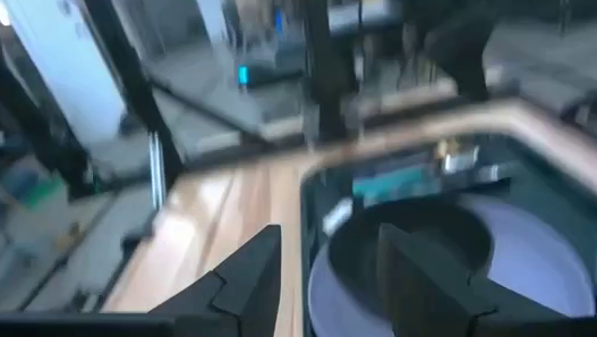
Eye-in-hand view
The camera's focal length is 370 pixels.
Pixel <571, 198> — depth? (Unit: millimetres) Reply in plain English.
It's roughly 447 mm from the lens.

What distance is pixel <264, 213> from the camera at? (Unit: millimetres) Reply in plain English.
Pixel <264, 213> sits about 610 mm away.

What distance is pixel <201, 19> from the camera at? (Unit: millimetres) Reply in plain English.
That's 4274 mm.

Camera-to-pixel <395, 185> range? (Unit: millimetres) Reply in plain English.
570 mm or so.

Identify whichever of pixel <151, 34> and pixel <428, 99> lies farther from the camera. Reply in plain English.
The more distant is pixel <151, 34>.

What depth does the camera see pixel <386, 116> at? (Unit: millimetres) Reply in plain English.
The depth is 793 mm.

